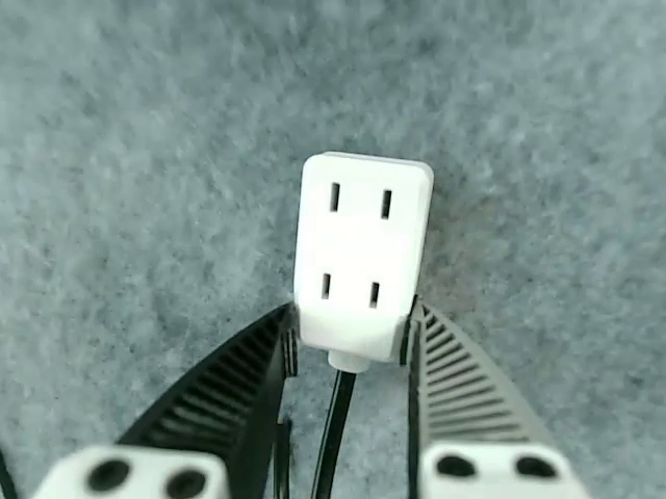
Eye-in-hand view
When the spot at <386, 274> and the spot at <34, 21> are compared by camera distance, the farther is the spot at <34, 21>.
Comparing the spot at <582, 364> and the spot at <124, 251>, the smaller distance from the camera belongs to the spot at <582, 364>.
In camera coordinates, the spot at <610, 303> has a depth of 13 centimetres.
The estimated depth of the spot at <634, 329> from the camera is 13 centimetres.
The distance separating the spot at <610, 303> and the spot at <34, 21> is roughly 19 centimetres.
